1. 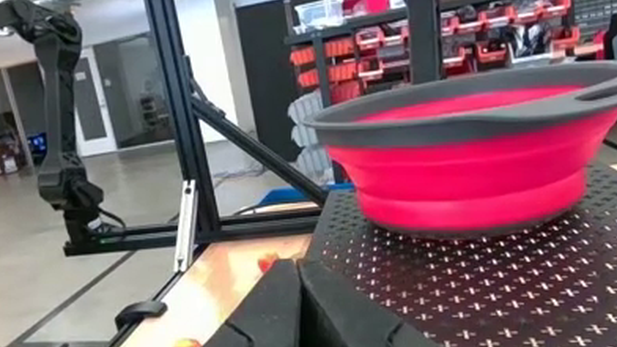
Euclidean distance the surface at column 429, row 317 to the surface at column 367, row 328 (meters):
0.20
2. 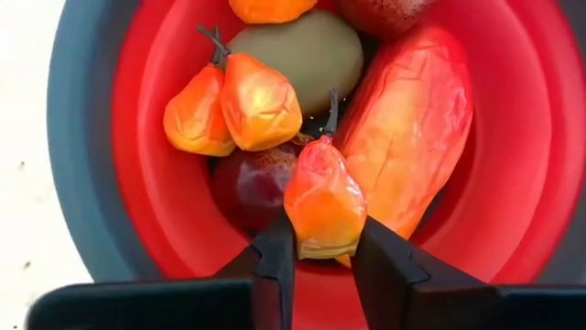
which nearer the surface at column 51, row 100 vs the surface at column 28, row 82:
surface at column 51, row 100
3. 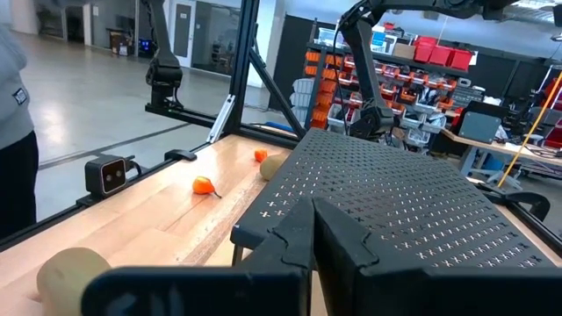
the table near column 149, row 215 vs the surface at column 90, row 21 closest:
table near column 149, row 215
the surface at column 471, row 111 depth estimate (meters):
2.49
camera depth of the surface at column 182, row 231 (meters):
0.46
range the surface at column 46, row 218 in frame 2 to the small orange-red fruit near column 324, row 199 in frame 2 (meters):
0.33
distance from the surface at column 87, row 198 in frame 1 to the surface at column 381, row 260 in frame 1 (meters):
0.96
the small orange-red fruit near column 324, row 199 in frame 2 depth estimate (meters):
0.09
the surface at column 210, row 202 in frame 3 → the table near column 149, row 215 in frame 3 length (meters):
0.12
